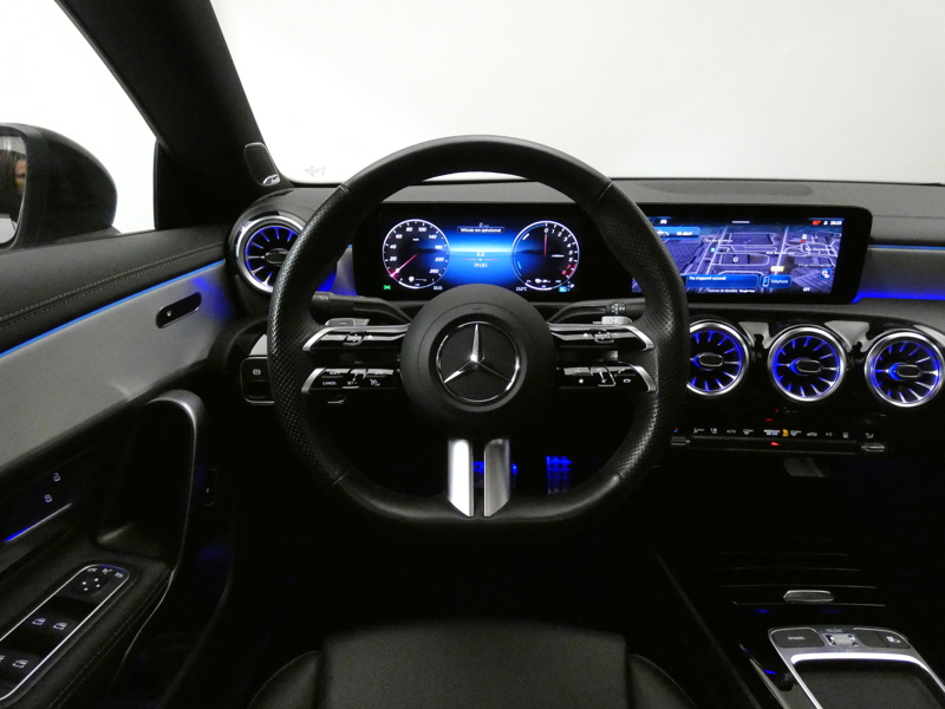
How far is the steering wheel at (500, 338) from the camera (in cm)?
49.9
